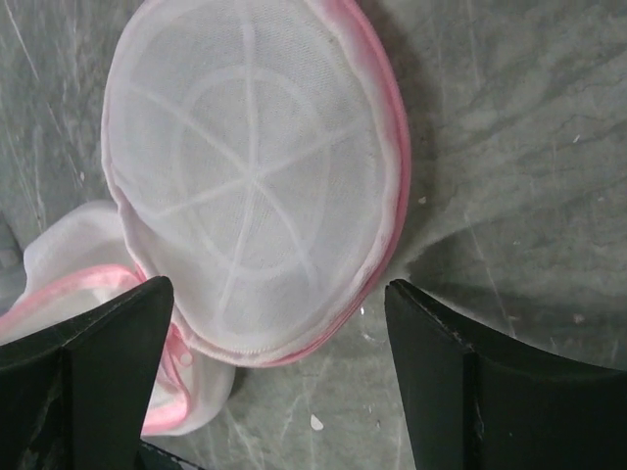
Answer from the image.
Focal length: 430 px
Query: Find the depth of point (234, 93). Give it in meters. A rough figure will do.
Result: The depth of point (234, 93) is 0.16 meters.
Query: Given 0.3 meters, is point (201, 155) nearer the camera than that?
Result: yep
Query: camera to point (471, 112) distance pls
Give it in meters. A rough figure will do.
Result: Point (471, 112) lies at roughly 0.12 meters from the camera.
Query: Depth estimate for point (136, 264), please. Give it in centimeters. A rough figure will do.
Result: Point (136, 264) is at a depth of 22 centimeters.
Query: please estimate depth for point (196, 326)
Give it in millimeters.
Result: In this image, the depth of point (196, 326) is roughly 189 millimeters.
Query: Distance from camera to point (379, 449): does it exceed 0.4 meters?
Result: nope
